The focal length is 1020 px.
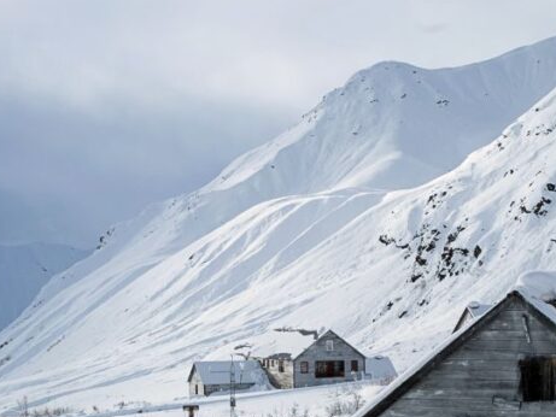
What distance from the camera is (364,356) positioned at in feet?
241

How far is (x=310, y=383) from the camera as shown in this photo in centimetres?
7037

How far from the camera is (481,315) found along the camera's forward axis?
1676 centimetres

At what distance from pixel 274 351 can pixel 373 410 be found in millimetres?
58354

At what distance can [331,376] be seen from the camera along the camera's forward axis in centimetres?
7115

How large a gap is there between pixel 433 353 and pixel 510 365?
1.28 meters

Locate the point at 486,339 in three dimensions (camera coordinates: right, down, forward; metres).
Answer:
(3.47, 2.18, 16.84)

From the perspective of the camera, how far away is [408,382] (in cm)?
1690

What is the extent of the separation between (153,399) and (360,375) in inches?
648

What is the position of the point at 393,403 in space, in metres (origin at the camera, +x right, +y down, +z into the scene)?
(1.94, 3.26, 16.96)

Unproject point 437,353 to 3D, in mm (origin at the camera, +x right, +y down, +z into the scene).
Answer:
(2640, 2409, 16798)

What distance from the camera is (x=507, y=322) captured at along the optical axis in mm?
16815

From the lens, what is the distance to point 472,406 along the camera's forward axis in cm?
1674

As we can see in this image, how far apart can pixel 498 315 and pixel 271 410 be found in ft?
95.5

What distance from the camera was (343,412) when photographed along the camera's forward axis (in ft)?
125

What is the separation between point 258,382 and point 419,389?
58.5 m

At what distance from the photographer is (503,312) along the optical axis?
55.1 ft
